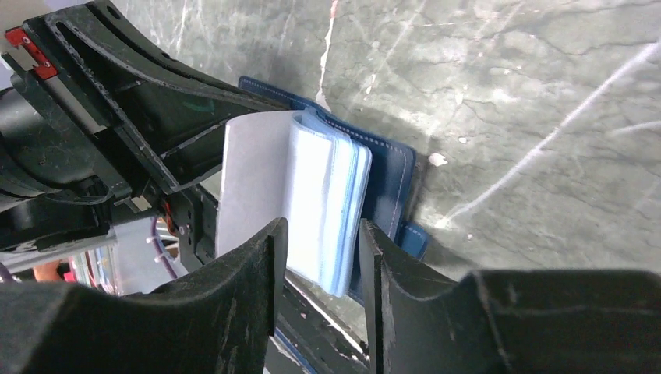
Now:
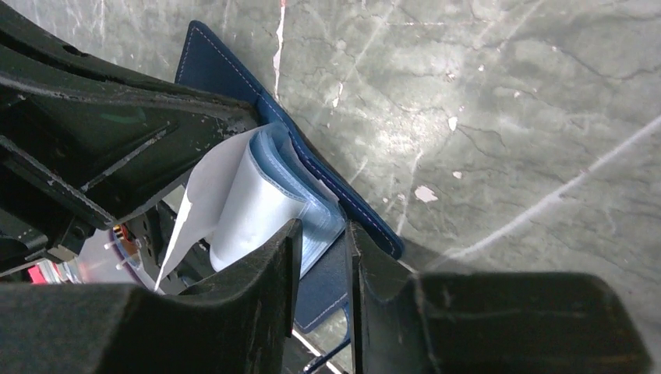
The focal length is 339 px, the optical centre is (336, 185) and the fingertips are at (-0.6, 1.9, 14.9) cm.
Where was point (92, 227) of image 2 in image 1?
[160, 190]
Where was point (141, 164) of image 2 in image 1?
[203, 145]
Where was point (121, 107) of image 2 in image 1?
[199, 98]
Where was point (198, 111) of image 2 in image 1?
[253, 108]
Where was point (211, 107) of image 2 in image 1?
[263, 106]
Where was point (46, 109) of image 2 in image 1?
[149, 94]
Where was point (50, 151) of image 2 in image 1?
[145, 125]
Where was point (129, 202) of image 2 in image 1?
[190, 173]
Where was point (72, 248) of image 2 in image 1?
[148, 200]
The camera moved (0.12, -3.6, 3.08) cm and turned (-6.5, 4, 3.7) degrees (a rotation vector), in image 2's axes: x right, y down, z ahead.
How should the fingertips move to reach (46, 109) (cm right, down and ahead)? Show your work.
Match in image 1: (149, 94)
Lens distortion: small
Corrected for the turn = (149, 94) rotated by (6.5, -4, -3.7) degrees = (102, 61)
Parallax in x = 102 - 46 = 56 px
Pixels from centre = 102 - 336 = -234 px
Depth = (focal length × move right - pixels from centre × move ahead) / parallax = (339 × 0.12 - (-234) × 3.08) / 56 = (40.68 - (-720.72)) / 56 = 761.4 / 56 = 13.6 cm
Right of the camera ≈ -11.8 cm
Down from the camera ≈ -3.1 cm
From the fingertips = (right, down, depth) - fingertips = (-11.8, -3.1, 13.6) - (-0.6, 1.9, 14.9) = (-11.2, -5.0, -1.3) cm
Would closing now pinch that exact spot? no
